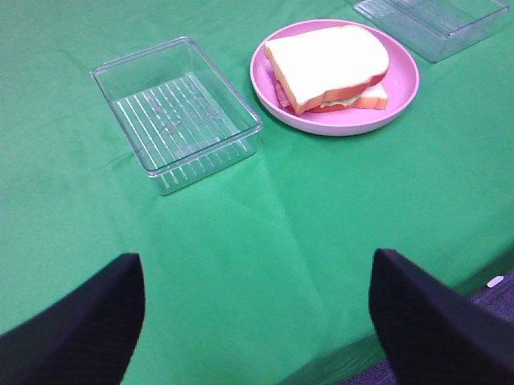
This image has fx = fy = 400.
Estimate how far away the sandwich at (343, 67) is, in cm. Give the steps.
True span ≈ 13.7 cm
Opposite edges: (273, 72), (388, 65)
Span in pixels = sqrt((388 - 273)^2 + (72 - 65)^2) = 115 px
Distance = focal length * true span / span in pixels = 400 * 13.7 / 115 = 47.7 cm
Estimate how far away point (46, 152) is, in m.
0.467
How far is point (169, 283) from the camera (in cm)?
36.7
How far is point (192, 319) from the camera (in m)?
0.347
